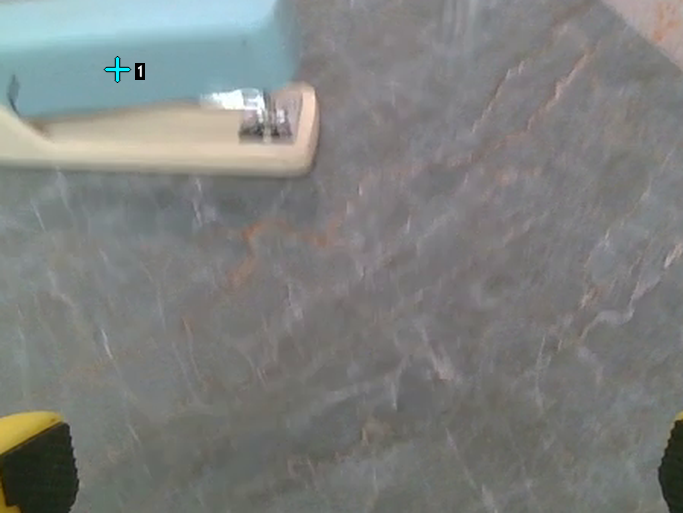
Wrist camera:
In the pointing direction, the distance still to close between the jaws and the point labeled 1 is 0.134 m.
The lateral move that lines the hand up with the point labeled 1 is 0.084 m to the left.
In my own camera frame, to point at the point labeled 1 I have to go up.
